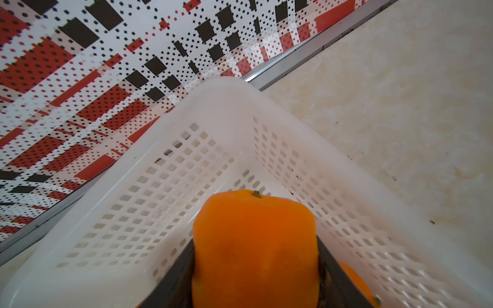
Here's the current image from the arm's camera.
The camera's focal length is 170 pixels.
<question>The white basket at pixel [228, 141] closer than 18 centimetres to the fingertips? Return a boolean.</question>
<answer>True</answer>
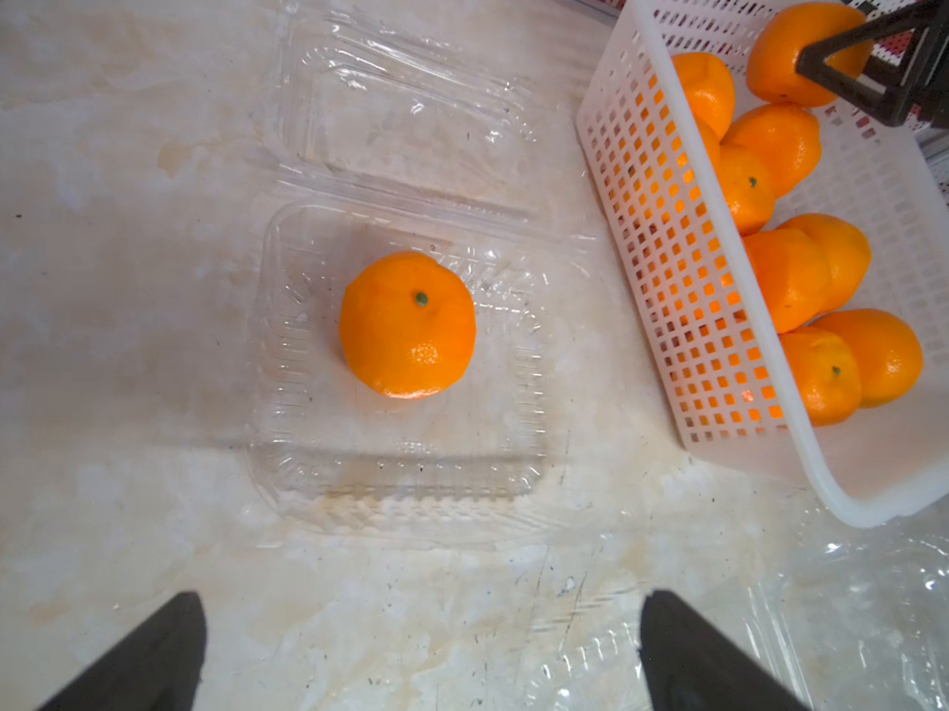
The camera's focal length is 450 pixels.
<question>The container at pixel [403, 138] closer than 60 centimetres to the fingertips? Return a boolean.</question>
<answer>True</answer>
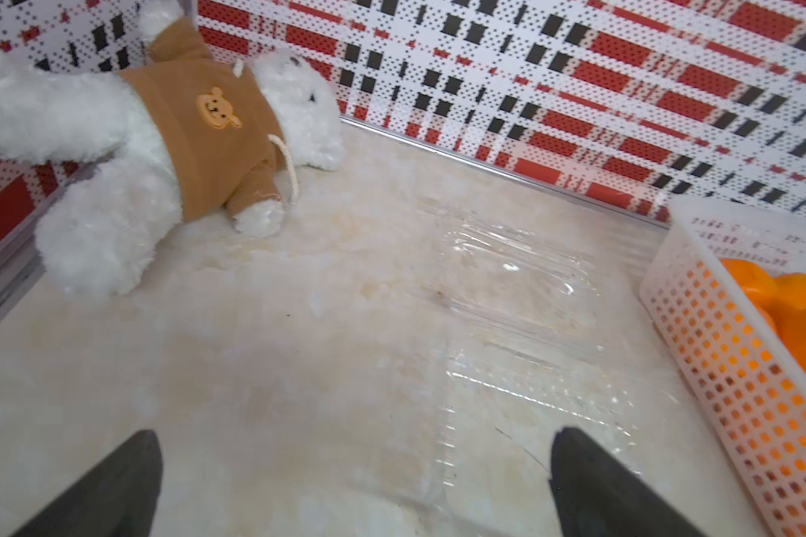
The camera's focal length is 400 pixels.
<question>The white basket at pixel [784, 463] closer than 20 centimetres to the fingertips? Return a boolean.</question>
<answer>False</answer>
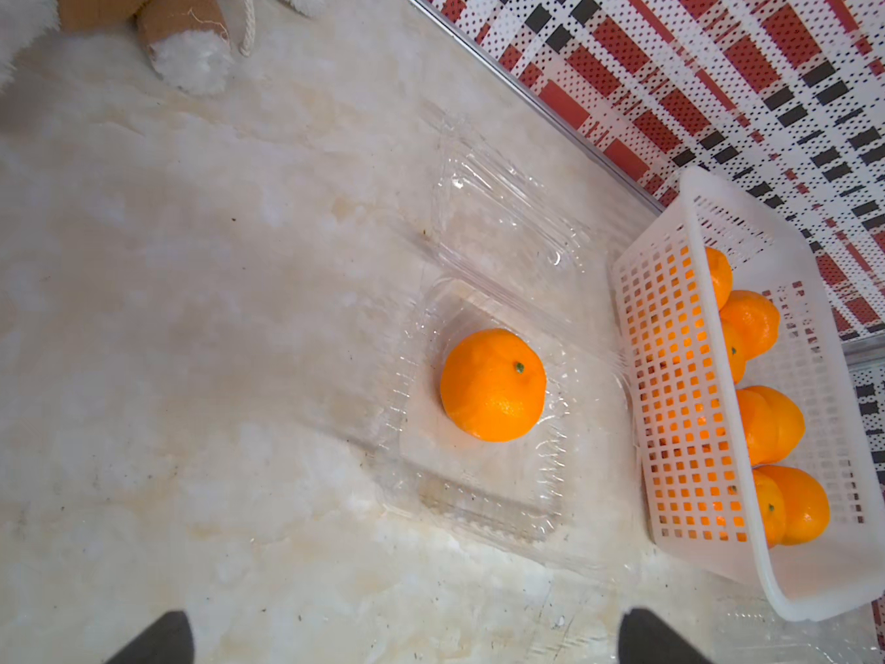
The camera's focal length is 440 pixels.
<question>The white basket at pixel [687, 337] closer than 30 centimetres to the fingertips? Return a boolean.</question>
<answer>False</answer>
